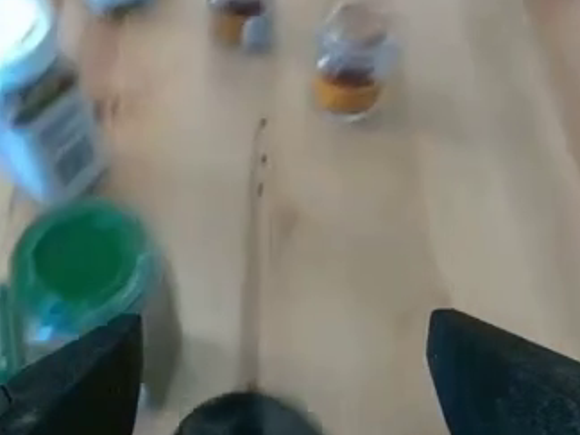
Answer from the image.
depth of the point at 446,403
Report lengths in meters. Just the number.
0.100
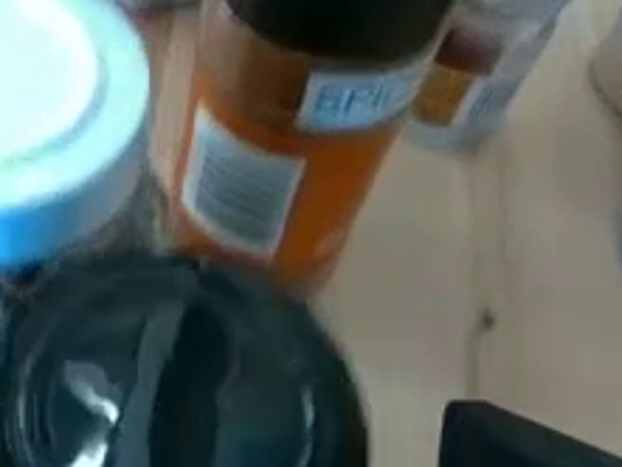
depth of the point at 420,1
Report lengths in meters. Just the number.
0.160
